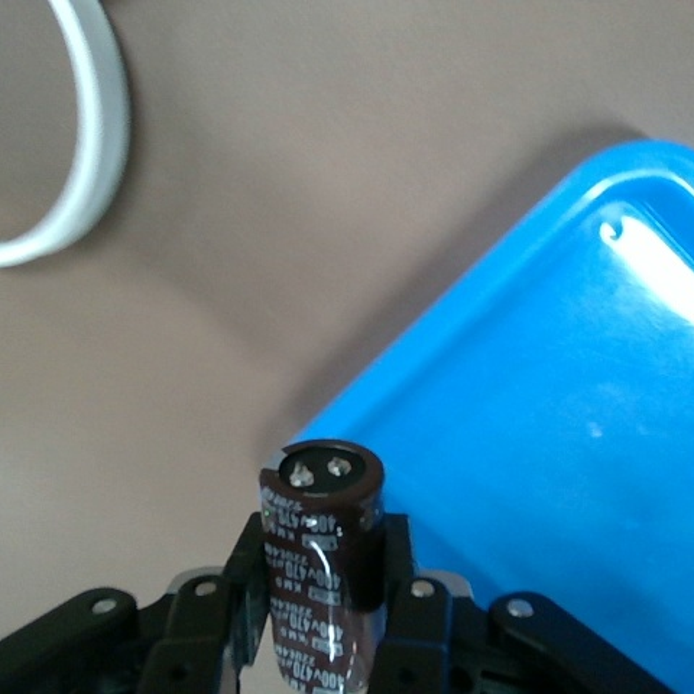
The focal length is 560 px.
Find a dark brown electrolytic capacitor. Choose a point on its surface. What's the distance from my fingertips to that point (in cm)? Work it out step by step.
Where the fingertips would meet: pixel (328, 565), depth ≈ 16.4 cm
Dark brown electrolytic capacitor: pixel (321, 492), depth ≈ 12.7 cm
Forward = object depth - fingertip depth = 12.7 - 16.4 = -3.7 cm
Right of the fingertips ≈ 0.1 cm
Down from the fingertips ≈ -3.1 cm
Straight-line distance = √(forward² + right² + down²) = √((-3.7)² + 0.1² + (-3.1)²) = 4.8 cm
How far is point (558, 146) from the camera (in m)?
0.241
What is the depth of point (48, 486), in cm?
35.6
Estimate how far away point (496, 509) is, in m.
0.307
